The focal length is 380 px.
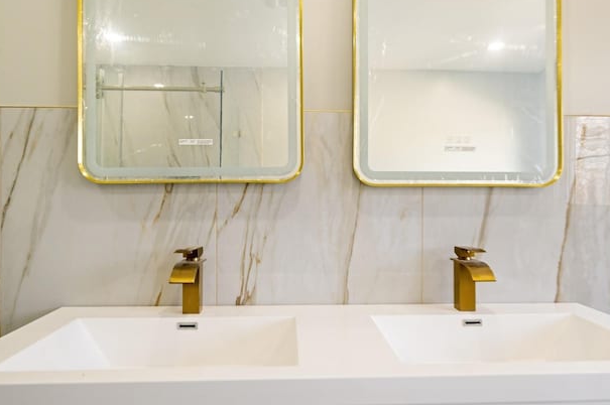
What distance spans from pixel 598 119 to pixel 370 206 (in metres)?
0.69

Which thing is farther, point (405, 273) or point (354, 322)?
point (405, 273)

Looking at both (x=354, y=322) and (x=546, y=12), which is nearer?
(x=354, y=322)

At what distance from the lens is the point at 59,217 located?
39.8 inches

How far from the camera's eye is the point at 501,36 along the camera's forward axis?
1024mm

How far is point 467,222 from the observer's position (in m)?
1.04

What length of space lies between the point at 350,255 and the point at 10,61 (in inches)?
40.4

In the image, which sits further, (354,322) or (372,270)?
(372,270)

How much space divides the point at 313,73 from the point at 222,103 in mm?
257

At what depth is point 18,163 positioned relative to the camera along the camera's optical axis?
1005mm

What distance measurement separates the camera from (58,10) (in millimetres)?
1011

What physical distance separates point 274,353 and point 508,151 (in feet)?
2.63

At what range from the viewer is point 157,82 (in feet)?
3.27

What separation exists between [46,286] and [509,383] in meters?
1.08

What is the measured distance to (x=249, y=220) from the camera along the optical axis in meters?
1.03

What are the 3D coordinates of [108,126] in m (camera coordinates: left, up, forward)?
(0.51, 0.20, 0.99)

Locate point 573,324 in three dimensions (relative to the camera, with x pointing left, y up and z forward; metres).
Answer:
(-0.65, -0.30, 0.92)

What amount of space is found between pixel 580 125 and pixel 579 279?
16.9 inches

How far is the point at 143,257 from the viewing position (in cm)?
102

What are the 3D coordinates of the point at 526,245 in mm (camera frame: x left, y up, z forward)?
(-615, -119, 1048)

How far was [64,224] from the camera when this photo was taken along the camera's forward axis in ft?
3.32
